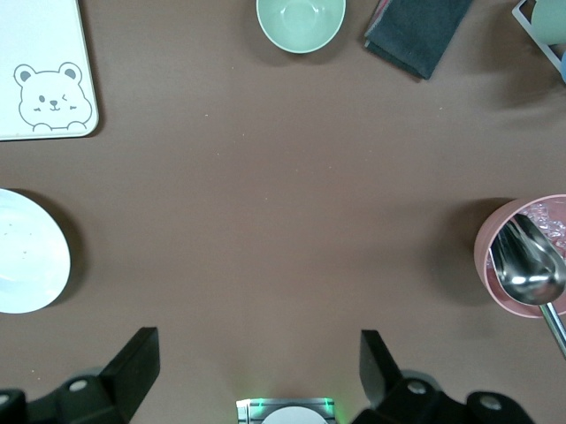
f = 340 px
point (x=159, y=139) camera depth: 55.5 cm
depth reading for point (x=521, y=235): 53.9 cm
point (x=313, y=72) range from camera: 52.9 cm
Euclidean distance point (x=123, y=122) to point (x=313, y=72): 31.3 cm
